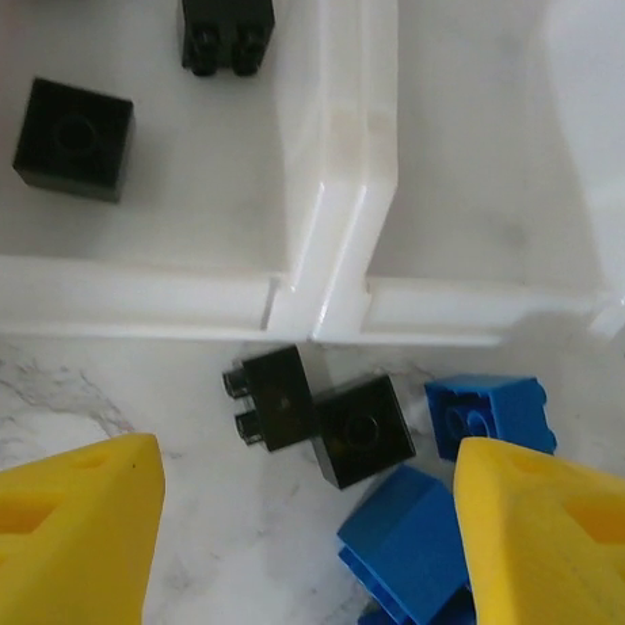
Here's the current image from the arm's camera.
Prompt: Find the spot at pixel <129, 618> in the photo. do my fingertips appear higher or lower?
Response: In the photo, the fingertips appear higher than the spot at pixel <129, 618>.

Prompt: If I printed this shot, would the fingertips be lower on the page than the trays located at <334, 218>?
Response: Yes.

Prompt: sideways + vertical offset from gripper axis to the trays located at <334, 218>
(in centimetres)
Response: You'd move 0.6cm right and 2.0cm up.

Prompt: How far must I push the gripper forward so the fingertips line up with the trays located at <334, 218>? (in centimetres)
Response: Looks like 6.8cm.

